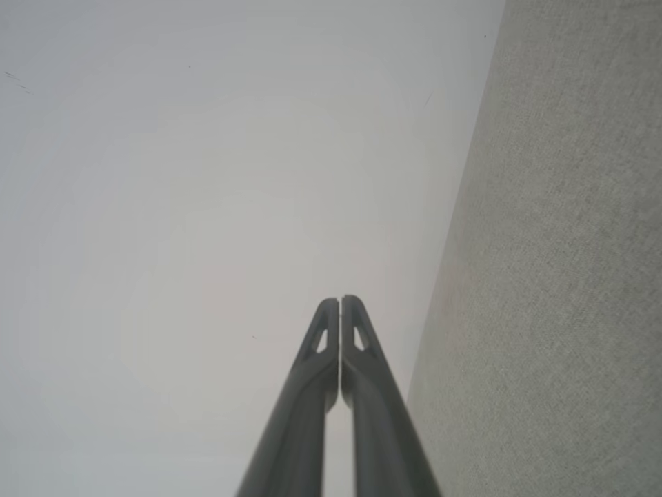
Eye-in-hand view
1. Which is nearer to the camera, would you say: point (440, 424) or point (300, 164)?
Point (440, 424)
2. Could you figure out which of point (89, 357) and point (8, 227) is farther away?
Point (89, 357)
3. depth from camera for point (133, 179)
Around 565mm
4. What's the 3D distance point (300, 164) to point (89, 357)?
Around 639mm
5. What's the camera depth reading for point (490, 34)?
Around 469mm
6. Say how far point (440, 424) is from point (141, 292).
Around 566mm
